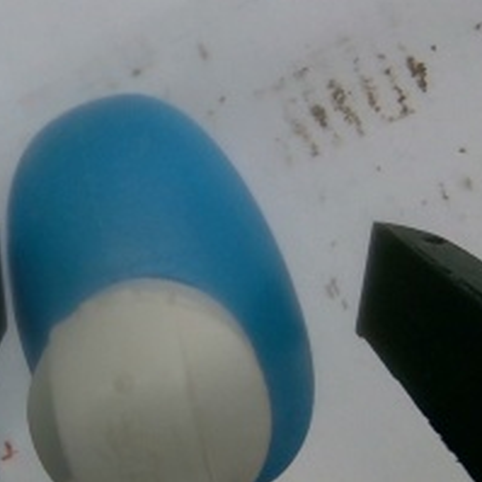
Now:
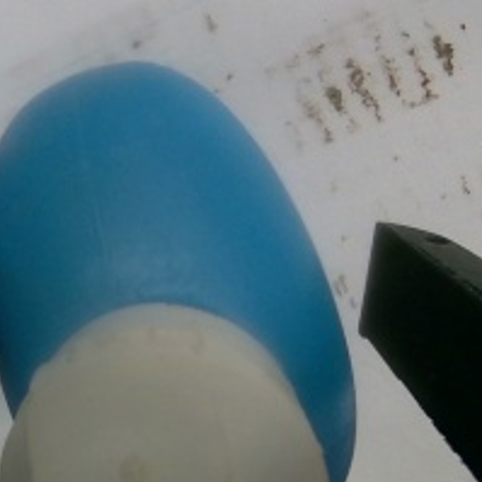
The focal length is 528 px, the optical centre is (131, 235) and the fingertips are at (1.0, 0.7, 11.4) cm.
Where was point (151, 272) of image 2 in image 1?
[140, 254]
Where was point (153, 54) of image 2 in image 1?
[152, 80]
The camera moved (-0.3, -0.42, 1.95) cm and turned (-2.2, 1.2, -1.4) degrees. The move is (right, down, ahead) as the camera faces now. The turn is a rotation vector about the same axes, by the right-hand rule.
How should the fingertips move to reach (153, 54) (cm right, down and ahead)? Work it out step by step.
In image 1: (152, 80)
Lens distortion: small
With the camera's turn undone = (152, 80) rotated by (2.2, -1.2, 1.4) degrees = (145, 58)
Disparity in x = 145 - 153 = -8 px, too small to triangulate
Estimated depth: about 22.2 cm
Right of the camera = (x - centre x) * depth / focal length = (153 - 131) * 22.2 / 528 = 0.9 cm
Down from the camera = (y - centre y) * depth / focal length = (54 - 235) * 22.2 / 528 = -7.6 cm
Offset = (right, down, depth) - fingertips = (0.9, -7.6, 22.2) - (1.0, 0.7, 11.4) = (-0.1, -8.3, 10.8) cm
Between the fingers? no
